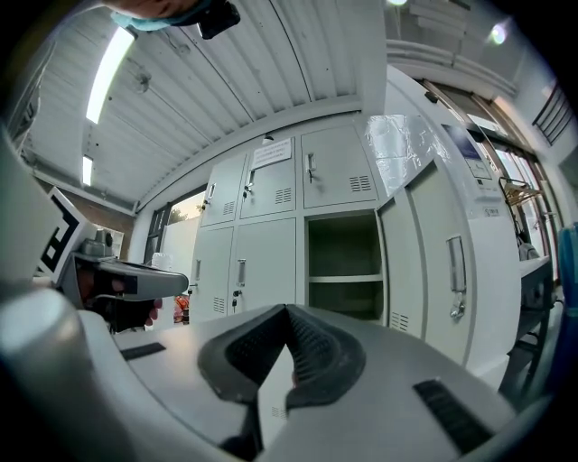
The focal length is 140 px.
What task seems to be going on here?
Using a gripper near some lockers

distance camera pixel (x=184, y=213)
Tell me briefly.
The distance from the camera to pixel (x=184, y=213) is 201.5 cm.

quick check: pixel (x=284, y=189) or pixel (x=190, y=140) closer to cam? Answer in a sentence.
Looking at pixel (x=284, y=189) and pixel (x=190, y=140), the camera sits closer to pixel (x=284, y=189).

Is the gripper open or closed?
The gripper's fingers look closed or nearly closed, with their tips together.

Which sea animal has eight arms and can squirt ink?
An octopus

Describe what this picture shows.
A wide-angle view past black gripper fingers shows a bank of pale grey metal lockers in a room with a white ribbed ceiling and bright lights.

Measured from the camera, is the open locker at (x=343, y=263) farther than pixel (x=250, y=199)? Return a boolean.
True

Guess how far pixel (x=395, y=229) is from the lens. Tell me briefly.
The camera is separated from pixel (x=395, y=229) by 31.1 cm.

